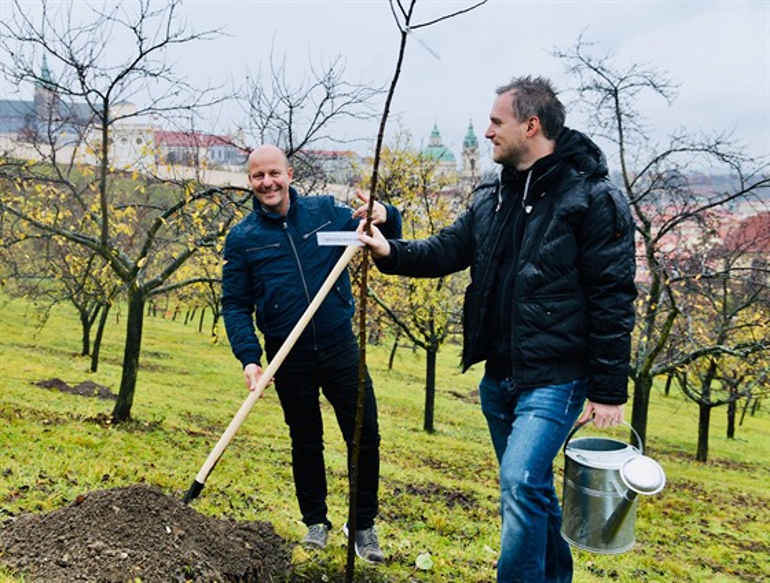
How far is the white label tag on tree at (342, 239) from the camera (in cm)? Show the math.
Edges: (316, 238), (359, 239)
Real size: about 20.8 cm
Apparent size = sqrt((359 - 316)^2 + (239 - 238)^2) = 43 px
Focal length: about 670 px
Depth = focal length * real size / apparent size = 670 * 20.8 / 43 = 324.1 cm
